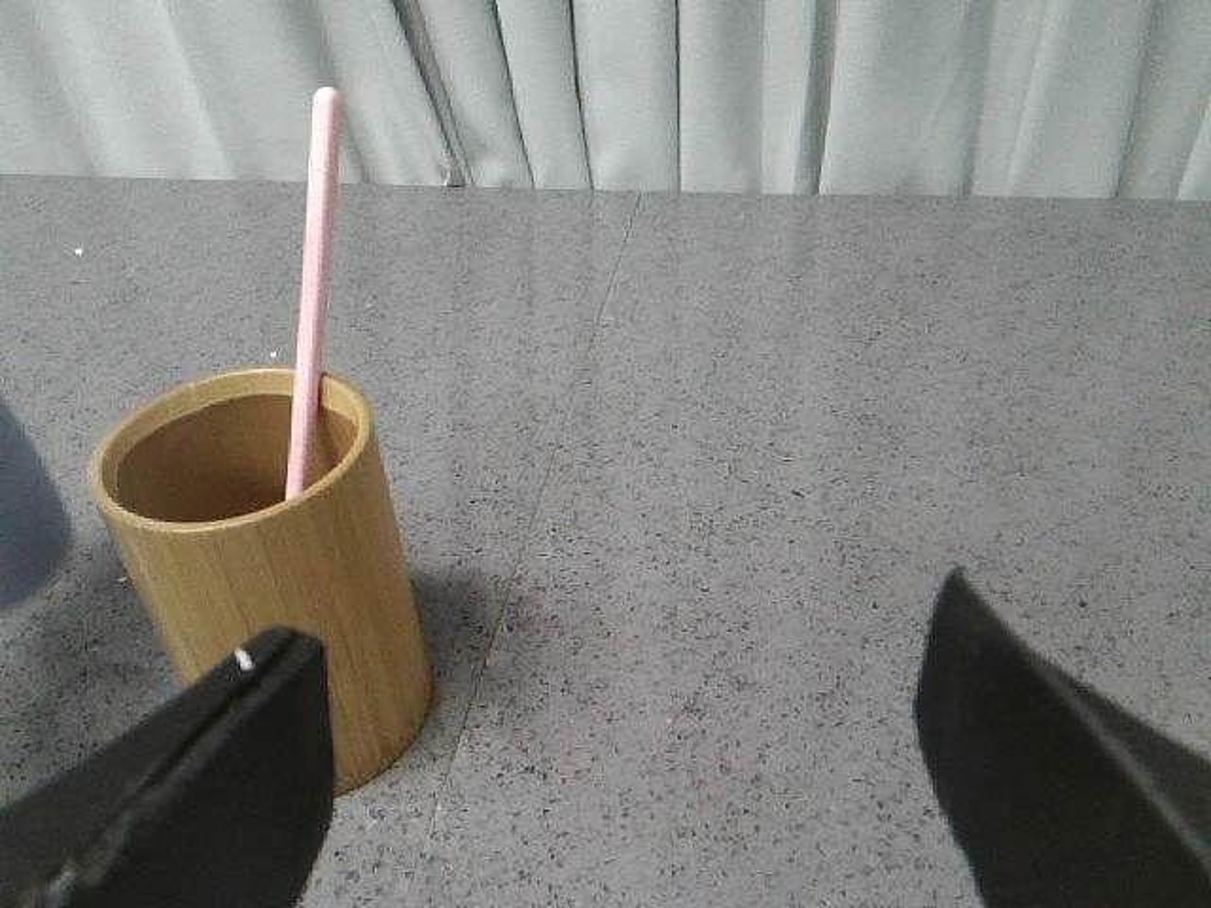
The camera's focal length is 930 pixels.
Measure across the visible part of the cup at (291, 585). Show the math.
Physical size ≈ 14.9 cm
Endpoints: (199, 380), (376, 774)
Apparent size = √((376 − 199)² + (774 − 380)²) = 432 px
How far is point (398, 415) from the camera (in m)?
0.51
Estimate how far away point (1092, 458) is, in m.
0.46
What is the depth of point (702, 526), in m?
0.43
